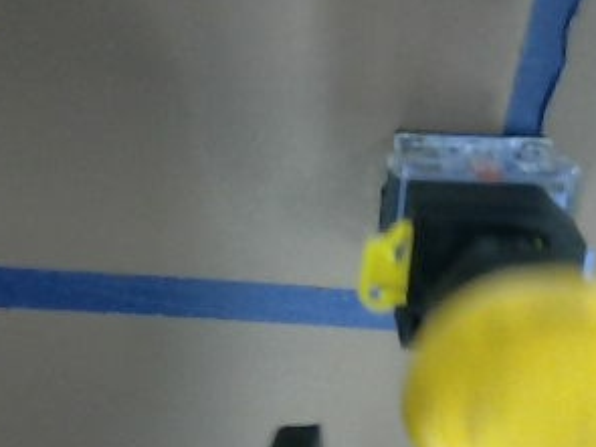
> Estimate the camera's range to the button at (532, 361). No need to be exact.
~12 centimeters
> What's the depth to the point at (530, 409)? No need to be exact.
~13 centimeters
> Depth to the point at (576, 288), please. No need to be exact.
~13 centimeters
> In this picture, how far from the camera is the point at (15, 47)? No need to be exact.
~18 centimeters
> So is the point at (489, 102) further from the camera than 30 centimeters, would you say? Yes or no?
no
> I need the actual distance from the point at (576, 288) to the point at (15, 47), not the on-screen one. No need to be exact.
~11 centimeters
